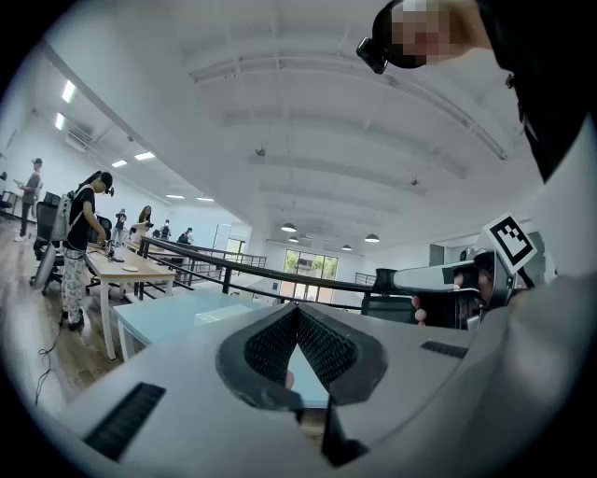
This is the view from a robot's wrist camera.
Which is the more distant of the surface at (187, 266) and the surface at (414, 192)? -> the surface at (414, 192)
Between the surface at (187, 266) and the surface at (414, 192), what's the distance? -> 22.1 feet
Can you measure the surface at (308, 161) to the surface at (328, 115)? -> 5.1 feet
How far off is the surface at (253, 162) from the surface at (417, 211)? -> 19.3 feet
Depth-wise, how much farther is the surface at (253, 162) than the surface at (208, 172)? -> 4.3 feet
